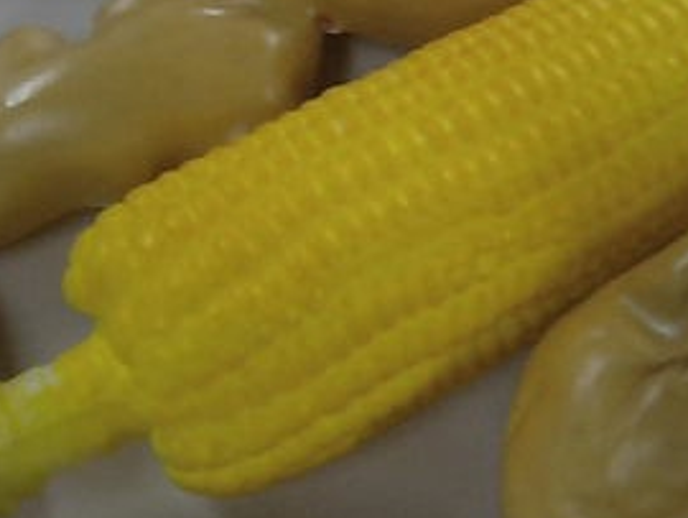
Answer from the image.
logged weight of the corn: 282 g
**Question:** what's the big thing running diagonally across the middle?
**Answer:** It's a yellow corn cob, possibly a fake one.

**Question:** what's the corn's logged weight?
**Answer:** 282 g

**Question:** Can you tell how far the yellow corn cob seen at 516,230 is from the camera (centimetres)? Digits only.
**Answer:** 16.9

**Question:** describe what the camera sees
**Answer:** A close-up of a bright yellow corn cob on a greyish surface, with shiny tan lumpy objects at the upper left and lower right.

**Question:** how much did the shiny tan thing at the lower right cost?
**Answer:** I can't tell its price from the photo.

